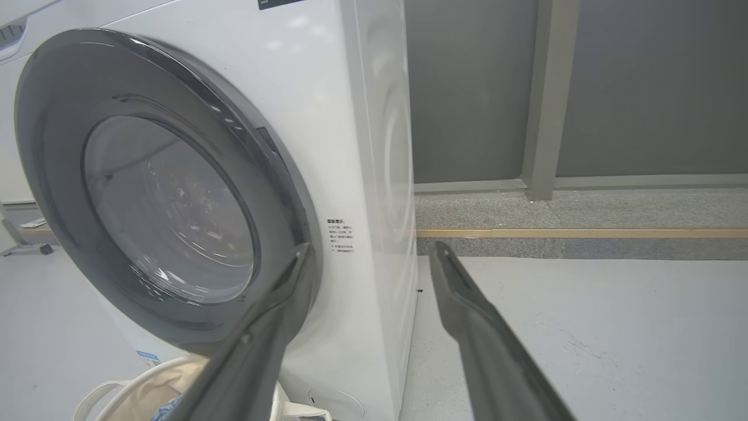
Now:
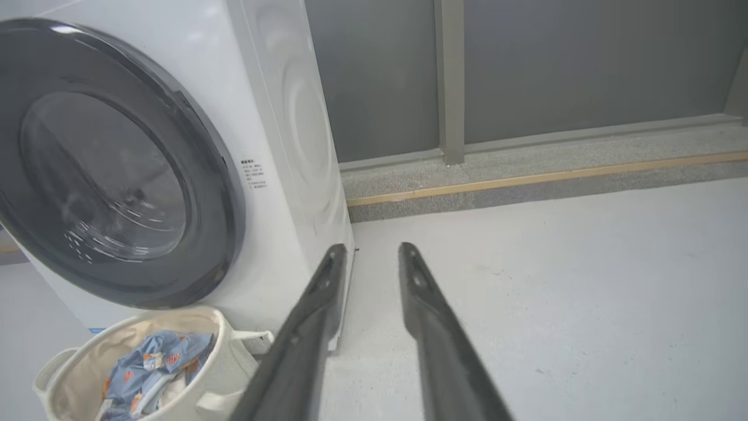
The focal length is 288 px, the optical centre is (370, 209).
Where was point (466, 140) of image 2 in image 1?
[556, 174]
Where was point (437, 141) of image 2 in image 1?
[519, 170]
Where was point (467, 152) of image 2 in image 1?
[555, 188]
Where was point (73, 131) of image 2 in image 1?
[138, 157]
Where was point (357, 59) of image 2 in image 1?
[439, 74]
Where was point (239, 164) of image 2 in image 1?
[324, 220]
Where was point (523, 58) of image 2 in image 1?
[640, 85]
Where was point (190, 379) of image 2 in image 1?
out of view
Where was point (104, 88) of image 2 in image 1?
[175, 117]
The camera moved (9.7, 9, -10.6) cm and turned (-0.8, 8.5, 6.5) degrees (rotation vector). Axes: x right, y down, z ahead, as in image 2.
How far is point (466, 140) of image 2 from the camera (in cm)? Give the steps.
Match in image 1: (556, 174)
Lens distortion: small
With the camera's turn undone = (556, 174) rotated by (0.8, -8.5, -6.5) degrees = (496, 156)
Shift in x = 496 - 466 = 30 px
Pixels from centre = 496 - 370 = 126 px
Depth = (focal length * move right - pixels from centre * move ahead) / shift = (288 * 9.7 - 126 * (-10.6)) / 30 = (2793.6 - (-1335.6)) / 30 = 4129.2 / 30 = 137.6 cm
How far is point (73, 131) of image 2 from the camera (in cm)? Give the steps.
Match in image 1: (138, 157)
Lens distortion: too large to triangulate
Depth ≈ 45.4 cm
